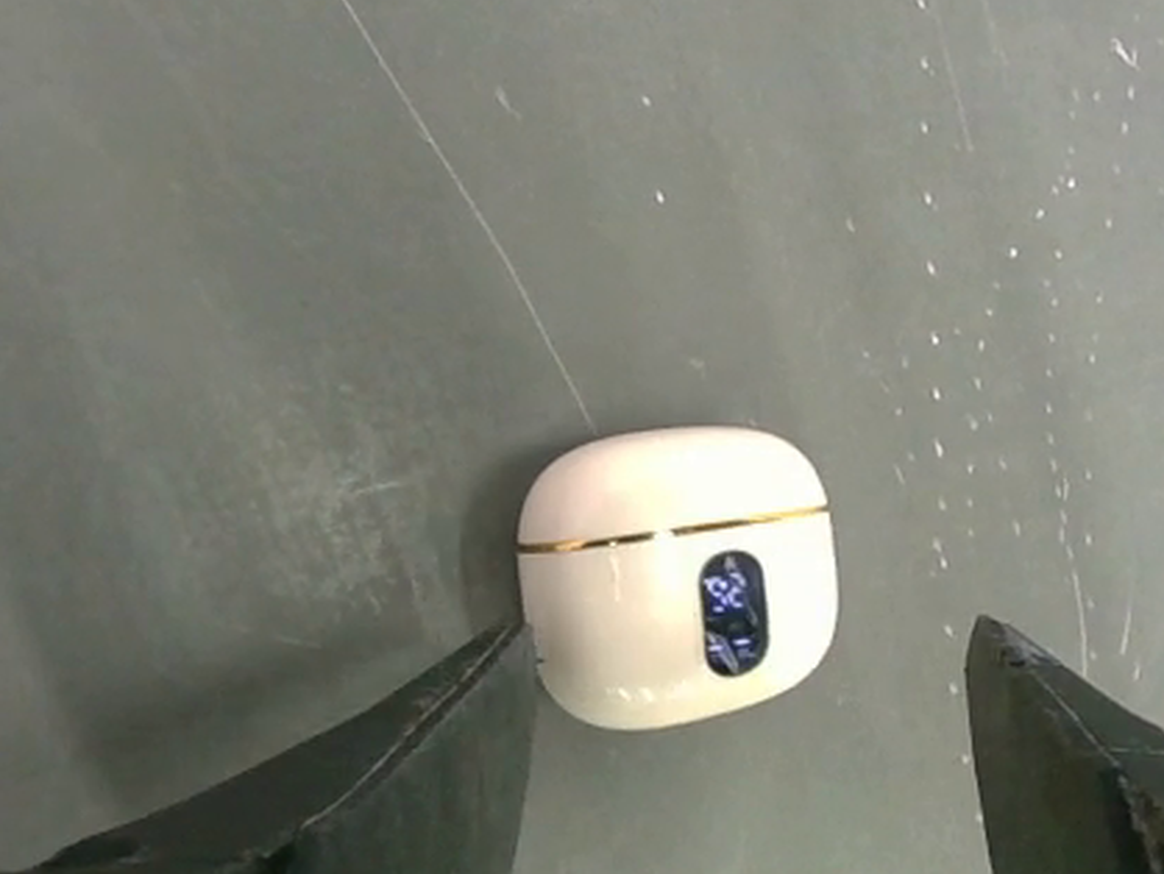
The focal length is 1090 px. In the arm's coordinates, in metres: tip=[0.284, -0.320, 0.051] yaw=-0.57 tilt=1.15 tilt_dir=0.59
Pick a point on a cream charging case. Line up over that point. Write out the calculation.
Cream charging case: pixel (675, 546)
Spot straight below the gripper: (689, 653)
Gap right in the picture ≈ -0.003 m
Gap up in the picture ≈ 0.016 m
Picture right, in the arm's axes = (cos(yaw), sin(yaw)) = (cos(-0.57), sin(-0.57)) = (0.842, -0.540)
Picture up, in the arm's axes = (-sin(yaw), cos(yaw)) = (0.540, 0.842)
Move = gap right · picture right + gap up · picture up = -0.003 · (0.842, -0.540) + 0.016 · (0.540, 0.842) = (0.006, 0.015) m
Goal = tip + move = (0.284, -0.320) + (0.006, 0.015) = (0.290, -0.305) m
Length of the move = √(0.006² + 0.015²) = 0.016 m
Lined up already (within 0.02 m)? 0.016 < 0.02, so yes
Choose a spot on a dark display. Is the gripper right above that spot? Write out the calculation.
Dark display: pixel (736, 624)
Spot straight below the gripper: (689, 653)
Gap right in the picture ≈ 0.008 m
Gap up in the picture ≈ 0.004 m
Picture right, in the arm's axes = (cos(yaw), sin(yaw)) = (cos(-0.57), sin(-0.57)) = (0.842, -0.540)
Picture up, in the arm's axes = (-sin(yaw), cos(yaw)) = (0.540, 0.842)
Move = gap right · picture right + gap up · picture up = 0.008 · (0.842, -0.540) + 0.004 · (0.540, 0.842) = (0.009, -0.001) m
Goal = tip + move = (0.284, -0.320) + (0.009, -0.001) = (0.293, -0.321) m
Length of the move = √(0.009² + (-0.001)²) = 0.009 m
Lined up (within 0.02 m)? 0.009 < 0.02, so yes
